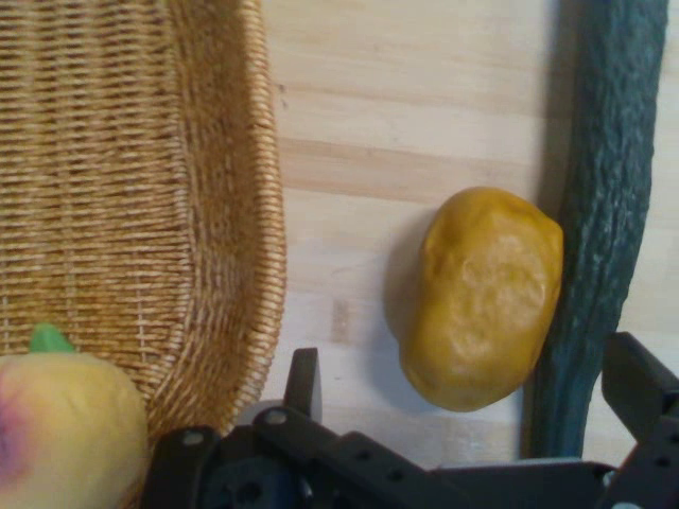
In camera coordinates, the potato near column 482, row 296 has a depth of 9.8 in.
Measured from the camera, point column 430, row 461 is 11.3 in away.
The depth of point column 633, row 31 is 10.9 in.
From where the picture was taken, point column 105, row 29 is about 11.9 in away.
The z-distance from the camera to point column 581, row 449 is 11.1 in.
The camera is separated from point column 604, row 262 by 10.6 in.
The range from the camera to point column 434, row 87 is 12.2 in.
